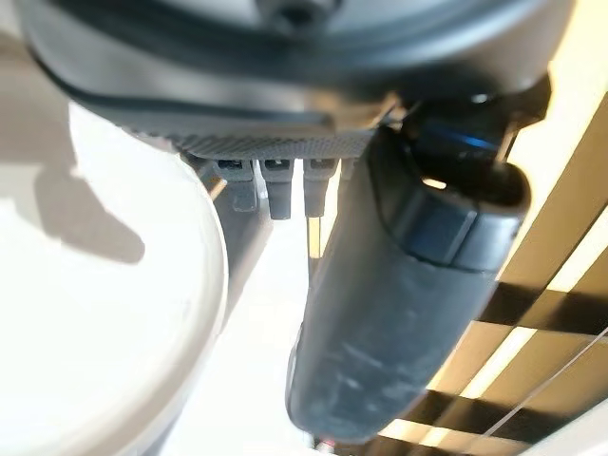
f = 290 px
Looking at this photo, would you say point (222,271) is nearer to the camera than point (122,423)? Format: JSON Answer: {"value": false}
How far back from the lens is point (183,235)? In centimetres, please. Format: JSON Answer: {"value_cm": 18.1}
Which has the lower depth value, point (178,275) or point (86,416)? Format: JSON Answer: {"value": "point (86,416)"}
